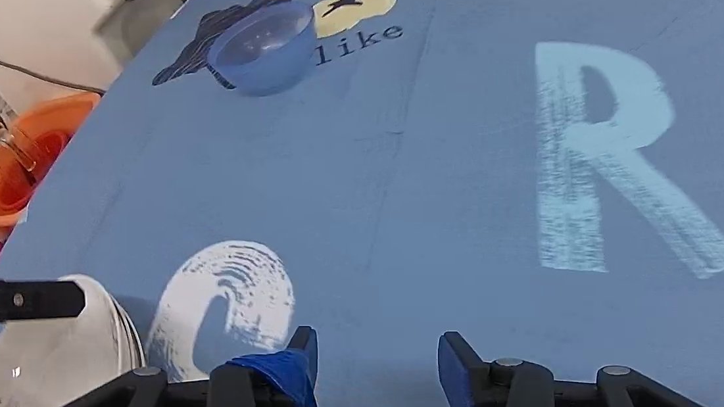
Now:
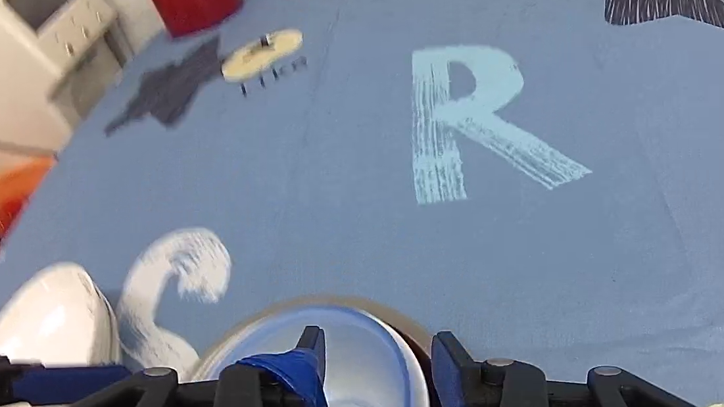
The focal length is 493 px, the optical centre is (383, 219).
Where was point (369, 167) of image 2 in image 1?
[482, 200]
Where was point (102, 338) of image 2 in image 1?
hidden
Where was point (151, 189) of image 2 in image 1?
[201, 171]
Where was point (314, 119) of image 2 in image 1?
[411, 115]
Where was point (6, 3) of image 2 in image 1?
out of view
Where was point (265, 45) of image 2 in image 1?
[351, 1]
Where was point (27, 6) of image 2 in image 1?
out of view
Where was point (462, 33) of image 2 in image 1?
[595, 29]
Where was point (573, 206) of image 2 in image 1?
out of view
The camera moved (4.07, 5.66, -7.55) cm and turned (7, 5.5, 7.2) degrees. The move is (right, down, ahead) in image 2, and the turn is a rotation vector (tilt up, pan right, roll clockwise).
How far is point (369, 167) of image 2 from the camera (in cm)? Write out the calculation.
Match in image 1: (482, 200)
Lens distortion: small
Without the rotation = (482, 200) rotated by (-7, -5.5, -7.2) degrees = (434, 251)
Shift in y = 251 − 167 = 84 px
Pixels from centre = 251 − 219 = 32 px
Depth = (focal length × move down − pixels from centre × move ahead) ÷ shift = (493 × 5.66 − 32 × (-7.55)) ÷ 84 = (2790.38 − (-241.6)) ÷ 84 = 3031.98 ÷ 84 = 36.1 cm
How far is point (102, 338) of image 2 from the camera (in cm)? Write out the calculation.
Match in image 1: hidden, so can't triangulate
Depth ≈ 26.1 cm
